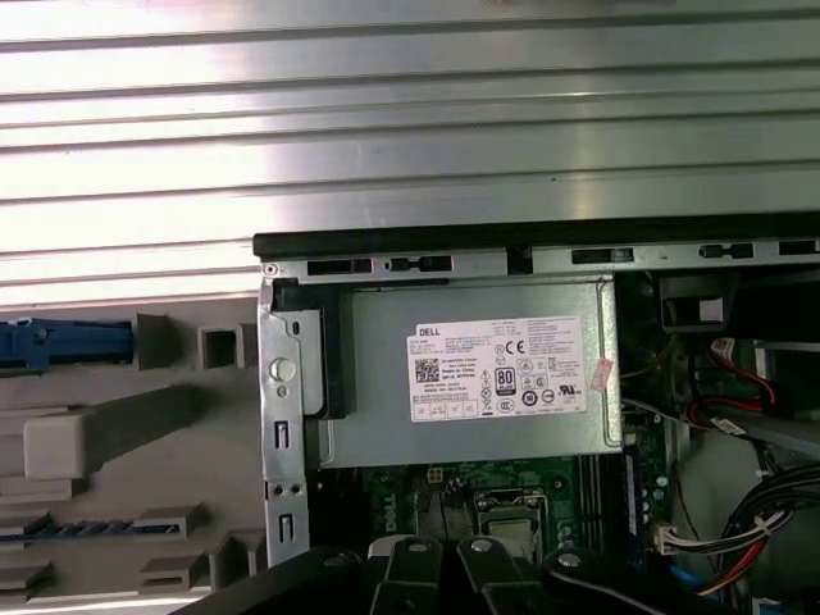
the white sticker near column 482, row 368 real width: 43 mm.
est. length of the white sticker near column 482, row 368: 76 mm.
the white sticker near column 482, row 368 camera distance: 222 mm.
